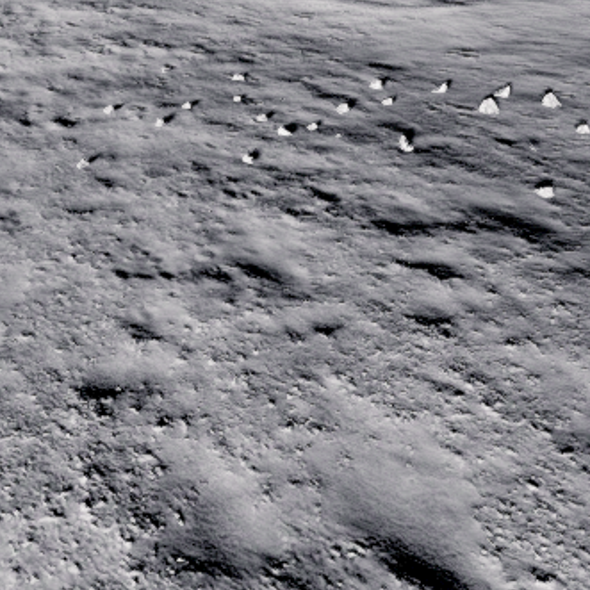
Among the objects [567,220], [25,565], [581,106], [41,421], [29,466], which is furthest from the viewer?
[581,106]

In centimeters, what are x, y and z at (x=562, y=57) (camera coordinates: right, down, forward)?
(710, -650, 1599)

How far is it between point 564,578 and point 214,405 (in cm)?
328

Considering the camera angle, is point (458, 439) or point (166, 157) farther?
point (166, 157)

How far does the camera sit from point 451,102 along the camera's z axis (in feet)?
43.7

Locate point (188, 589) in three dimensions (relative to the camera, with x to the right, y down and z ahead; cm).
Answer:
(-90, 232, 485)

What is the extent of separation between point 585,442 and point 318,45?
1421cm

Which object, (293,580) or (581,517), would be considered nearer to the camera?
(293,580)

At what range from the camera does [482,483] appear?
228 inches

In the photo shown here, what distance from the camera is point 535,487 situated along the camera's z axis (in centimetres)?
580

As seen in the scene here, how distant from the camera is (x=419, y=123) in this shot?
12.3m

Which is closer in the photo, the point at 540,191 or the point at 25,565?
the point at 25,565

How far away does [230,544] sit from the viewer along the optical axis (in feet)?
16.9

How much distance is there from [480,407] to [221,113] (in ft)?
29.2

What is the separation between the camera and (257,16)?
19779 millimetres

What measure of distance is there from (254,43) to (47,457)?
1494 cm

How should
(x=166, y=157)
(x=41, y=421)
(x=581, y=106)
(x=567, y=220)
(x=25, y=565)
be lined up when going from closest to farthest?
(x=25, y=565)
(x=41, y=421)
(x=567, y=220)
(x=166, y=157)
(x=581, y=106)

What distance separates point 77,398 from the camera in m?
6.22

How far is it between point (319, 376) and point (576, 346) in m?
2.99

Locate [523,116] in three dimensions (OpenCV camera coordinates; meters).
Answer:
(4.79, -3.89, 12.69)

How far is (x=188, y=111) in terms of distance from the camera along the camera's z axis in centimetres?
1273

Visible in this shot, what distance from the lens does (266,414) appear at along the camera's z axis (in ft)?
20.4

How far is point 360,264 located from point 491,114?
653cm
